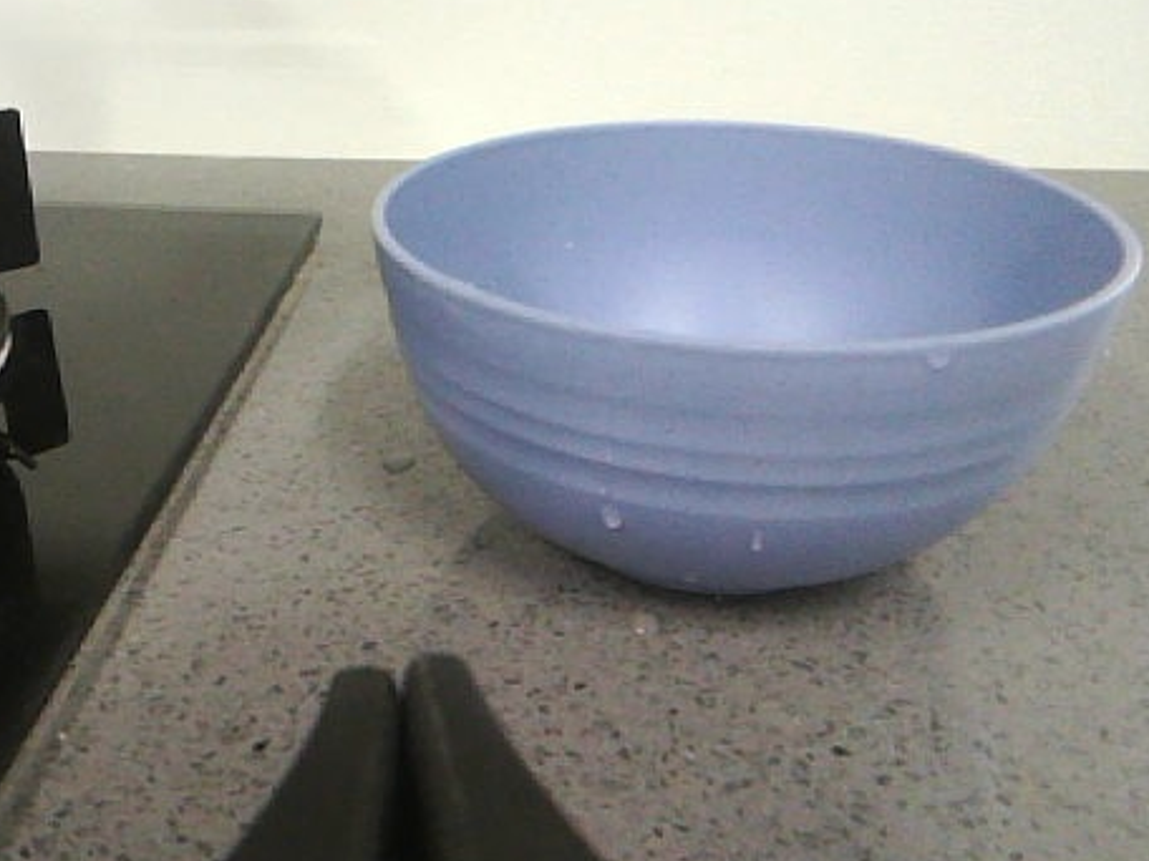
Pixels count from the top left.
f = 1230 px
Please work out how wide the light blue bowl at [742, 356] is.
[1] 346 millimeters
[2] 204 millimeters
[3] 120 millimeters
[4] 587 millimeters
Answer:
3
